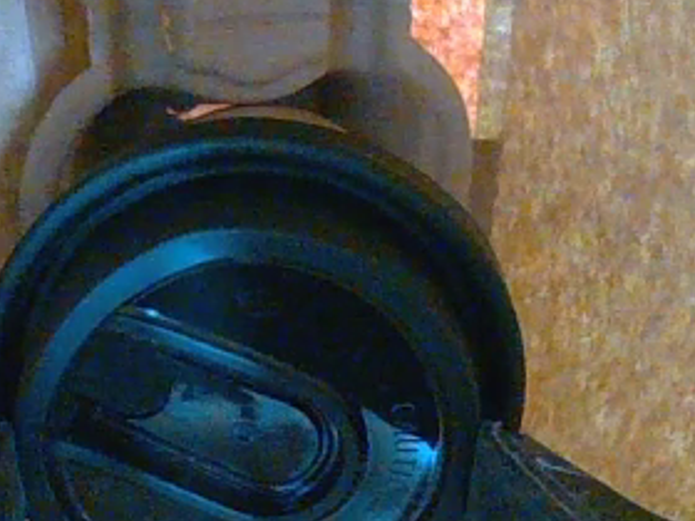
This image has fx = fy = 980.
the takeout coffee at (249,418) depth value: 14.3 centimeters
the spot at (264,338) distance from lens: 14.1 centimeters
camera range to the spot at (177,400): 14.2 centimeters
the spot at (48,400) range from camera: 13.9 centimeters
